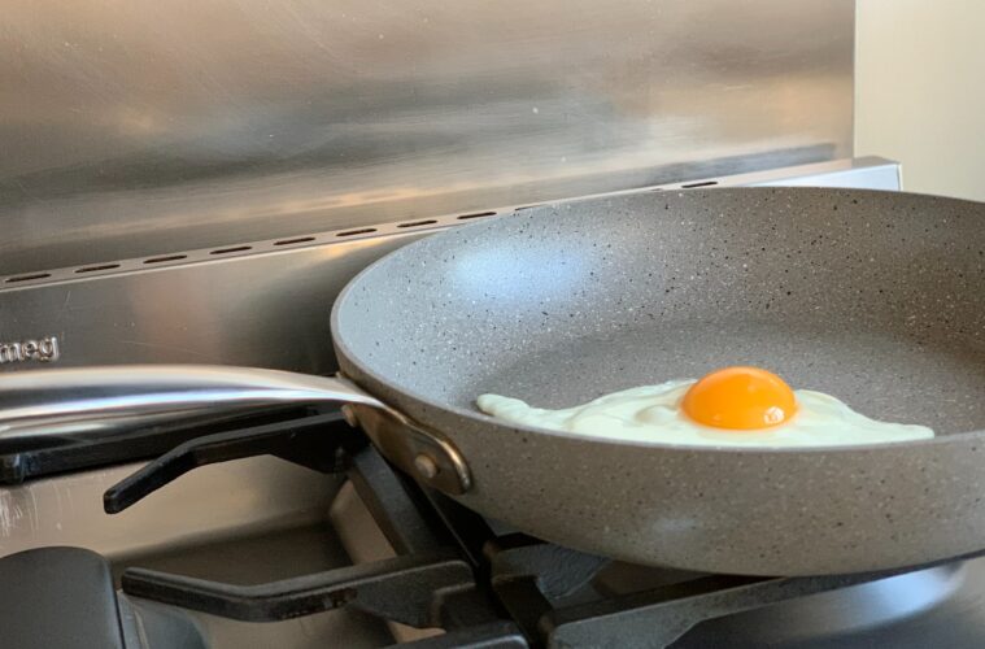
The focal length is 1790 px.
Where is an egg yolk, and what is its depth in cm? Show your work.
Pixel: (740, 399)
Edge pixels: (684, 400), (796, 400)
Size in pixels = 796 − 684 = 112 px
Real size ≈ 3.7 cm
Distance from the camera = focal length × real size / size in pixels = 1790 × 3.7 / 112 = 59.1 cm
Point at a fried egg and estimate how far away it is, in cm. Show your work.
Pixel: (714, 414)
Edge pixels: (480, 406), (932, 430)
Size in pixels = √((932 − 480)² + (430 − 406)²) = 453 px
Real size ≈ 15.0 cm
Distance from the camera = focal length × real size / size in pixels = 1790 × 15.0 / 453 = 59.3 cm
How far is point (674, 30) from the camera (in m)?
0.757
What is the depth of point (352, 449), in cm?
63.2
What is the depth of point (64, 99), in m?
0.680
